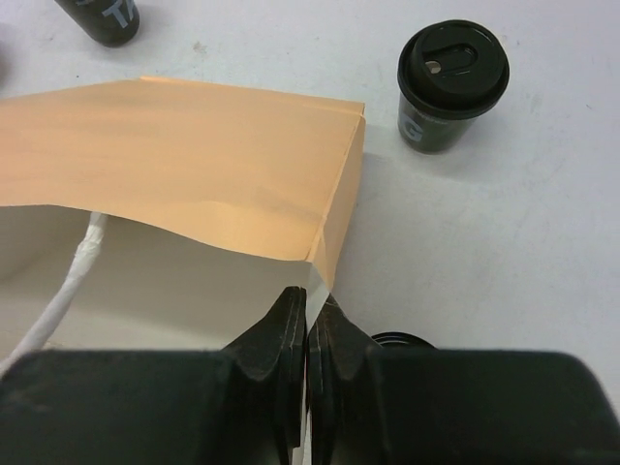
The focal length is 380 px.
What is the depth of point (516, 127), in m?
0.391
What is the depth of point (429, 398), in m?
0.031
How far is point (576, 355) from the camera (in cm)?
32.2
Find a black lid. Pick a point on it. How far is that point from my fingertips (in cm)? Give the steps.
Where the fingertips would meet: at (300, 279), depth ≈ 14.9 cm
Black lid: at (452, 65), depth ≈ 29.8 cm
Forward = object depth - fingertip depth = 29.8 - 14.9 = 14.9 cm
Right of the fingertips ≈ 11.7 cm
Down from the fingertips ≈ -14.9 cm
Total distance = √(forward² + right² + down²) = √(14.9² + 11.7² + (-14.9)²) = 24.1 cm
